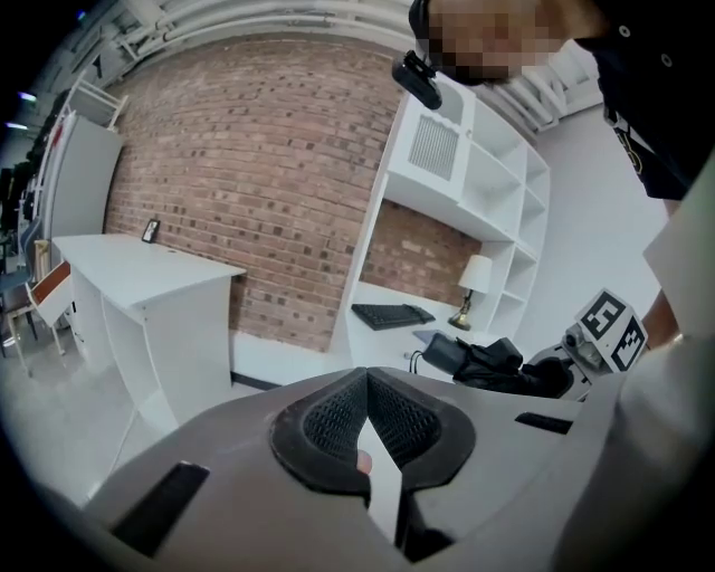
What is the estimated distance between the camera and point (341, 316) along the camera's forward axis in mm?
647

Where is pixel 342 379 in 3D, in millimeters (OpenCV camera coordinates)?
(-12, 56, 92)

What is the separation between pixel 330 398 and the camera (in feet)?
0.223

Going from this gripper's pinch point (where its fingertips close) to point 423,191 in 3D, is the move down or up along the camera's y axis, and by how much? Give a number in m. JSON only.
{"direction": "up", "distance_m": 0.405}

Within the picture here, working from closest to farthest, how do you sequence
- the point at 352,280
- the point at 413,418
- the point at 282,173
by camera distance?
1. the point at 413,418
2. the point at 352,280
3. the point at 282,173

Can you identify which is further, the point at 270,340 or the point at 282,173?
the point at 270,340

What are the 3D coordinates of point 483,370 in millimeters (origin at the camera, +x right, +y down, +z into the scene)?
(139, 98, 157)

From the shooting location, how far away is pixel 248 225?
75.1 cm

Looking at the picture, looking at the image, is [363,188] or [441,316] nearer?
[363,188]

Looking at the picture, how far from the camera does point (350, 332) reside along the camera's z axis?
43.9 cm

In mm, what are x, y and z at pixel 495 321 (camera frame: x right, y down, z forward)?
(844, 232, 894)

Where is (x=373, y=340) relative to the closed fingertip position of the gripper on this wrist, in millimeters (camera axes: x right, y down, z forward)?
(24, 95, 326)

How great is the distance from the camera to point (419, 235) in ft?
2.912

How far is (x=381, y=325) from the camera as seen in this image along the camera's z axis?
1.680 ft

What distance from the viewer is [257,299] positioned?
83.5cm

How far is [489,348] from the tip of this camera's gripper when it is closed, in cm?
15.8

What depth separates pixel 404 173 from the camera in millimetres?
506

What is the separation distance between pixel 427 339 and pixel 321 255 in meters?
0.625

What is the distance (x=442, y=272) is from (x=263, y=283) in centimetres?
102.2

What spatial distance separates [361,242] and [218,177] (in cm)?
88.6

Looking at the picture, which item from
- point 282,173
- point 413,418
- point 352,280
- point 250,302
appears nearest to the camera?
point 413,418

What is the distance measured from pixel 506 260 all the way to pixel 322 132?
1157 mm

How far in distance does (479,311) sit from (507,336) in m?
0.303

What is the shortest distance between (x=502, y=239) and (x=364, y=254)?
0.734 m

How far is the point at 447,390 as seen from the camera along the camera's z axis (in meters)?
0.070

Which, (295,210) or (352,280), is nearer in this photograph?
(352,280)

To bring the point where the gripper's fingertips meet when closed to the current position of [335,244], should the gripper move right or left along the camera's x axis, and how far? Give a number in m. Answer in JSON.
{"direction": "left", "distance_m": 0.141}
